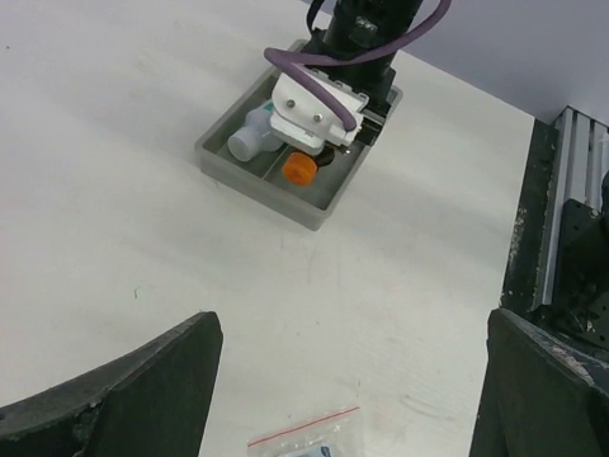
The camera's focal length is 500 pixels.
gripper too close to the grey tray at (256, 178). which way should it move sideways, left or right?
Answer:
right
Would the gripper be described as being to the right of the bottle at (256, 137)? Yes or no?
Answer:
yes
